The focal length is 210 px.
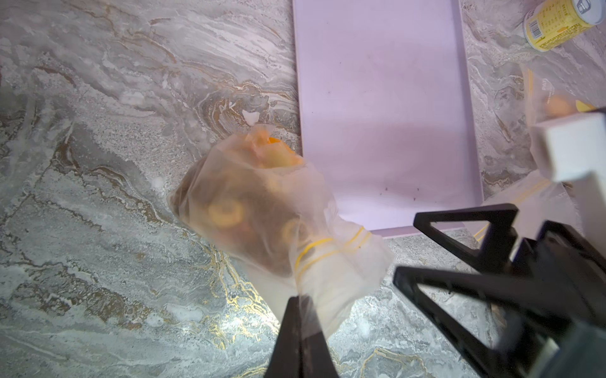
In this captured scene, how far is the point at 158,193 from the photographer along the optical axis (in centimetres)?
23.5

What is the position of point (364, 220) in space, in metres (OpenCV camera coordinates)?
(0.085, 0.043, 0.282)

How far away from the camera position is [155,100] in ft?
0.792

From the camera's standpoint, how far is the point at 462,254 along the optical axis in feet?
0.682

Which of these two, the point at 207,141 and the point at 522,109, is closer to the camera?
the point at 207,141

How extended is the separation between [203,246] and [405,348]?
29.0 centimetres

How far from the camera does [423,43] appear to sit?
324 mm

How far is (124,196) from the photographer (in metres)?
0.228

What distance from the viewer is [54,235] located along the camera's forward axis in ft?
0.695

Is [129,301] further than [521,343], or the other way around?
[129,301]

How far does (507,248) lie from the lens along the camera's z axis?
0.187m

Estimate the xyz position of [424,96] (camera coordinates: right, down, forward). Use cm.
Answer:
(18.6, -12.5, 31.7)

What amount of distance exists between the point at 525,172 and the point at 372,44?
324 mm

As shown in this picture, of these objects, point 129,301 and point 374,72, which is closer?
point 129,301

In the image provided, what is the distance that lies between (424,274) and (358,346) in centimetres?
19.5

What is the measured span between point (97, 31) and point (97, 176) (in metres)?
0.152

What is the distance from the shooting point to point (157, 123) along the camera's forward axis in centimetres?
24.0

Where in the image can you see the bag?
[261, 229]
